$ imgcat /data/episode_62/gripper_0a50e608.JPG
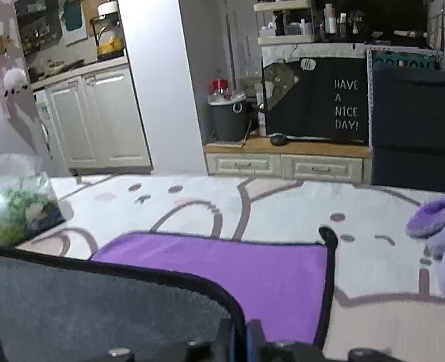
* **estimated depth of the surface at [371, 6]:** 1.90 metres
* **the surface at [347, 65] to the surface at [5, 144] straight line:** 1.69 metres
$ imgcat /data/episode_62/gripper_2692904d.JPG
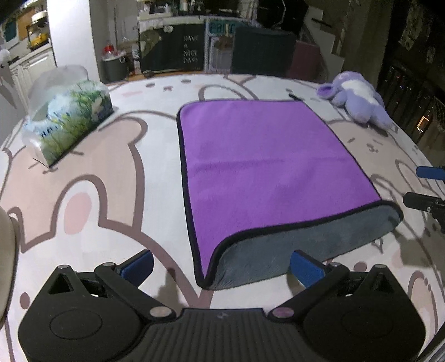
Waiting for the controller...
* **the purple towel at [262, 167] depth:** 0.27 metres
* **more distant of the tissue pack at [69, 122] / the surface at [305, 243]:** the tissue pack at [69, 122]
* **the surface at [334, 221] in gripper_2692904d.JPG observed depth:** 0.21 metres
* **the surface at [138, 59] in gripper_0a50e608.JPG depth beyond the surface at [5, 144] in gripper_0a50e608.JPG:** 1.12 metres
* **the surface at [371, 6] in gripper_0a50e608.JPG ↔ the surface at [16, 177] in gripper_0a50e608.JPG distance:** 2.16 metres
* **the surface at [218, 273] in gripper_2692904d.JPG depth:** 0.17 metres
